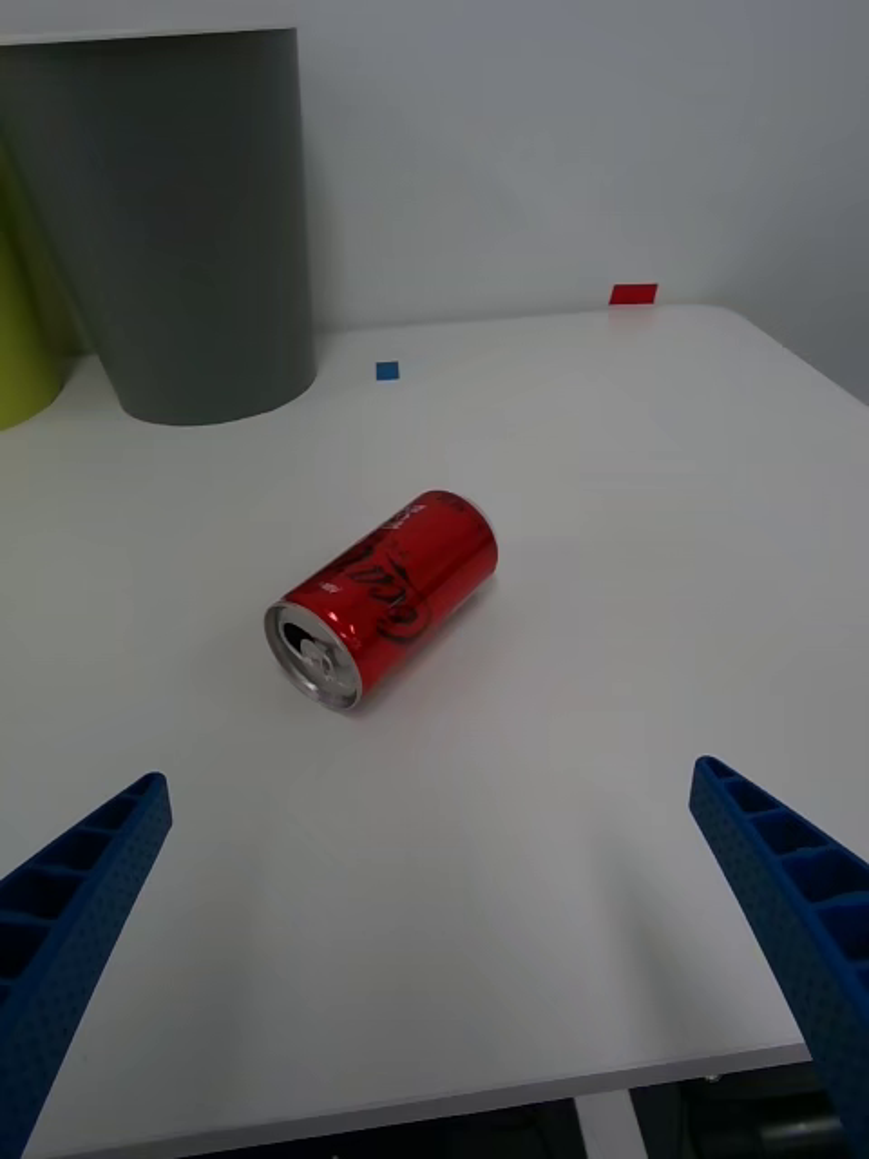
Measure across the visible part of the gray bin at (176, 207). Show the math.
Real size ≈ 22.7 cm
Edge pixels: (146, 39), (167, 423)
Size in pixels = √((167 − 146)² + (423 − 39)²) = 385 px
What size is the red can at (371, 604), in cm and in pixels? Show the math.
Real size ≈ 11.1 cm
Edge pixels: (290, 675), (480, 512)
Size in pixels = √((480 − 290)² + (675 − 512)²) = 250 px
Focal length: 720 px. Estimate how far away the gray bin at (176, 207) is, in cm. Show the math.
Distance = focal length × real size ÷ size in pixels = 720 × 22.7 ÷ 385 = 42.5 cm
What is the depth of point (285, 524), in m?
0.410
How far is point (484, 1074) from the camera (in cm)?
19.3
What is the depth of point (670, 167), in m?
0.608
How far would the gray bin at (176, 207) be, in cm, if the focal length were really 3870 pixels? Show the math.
Distance = focal length × real size ÷ size in pixels = 3870 × 22.7 ÷ 385 = 228.2 cm
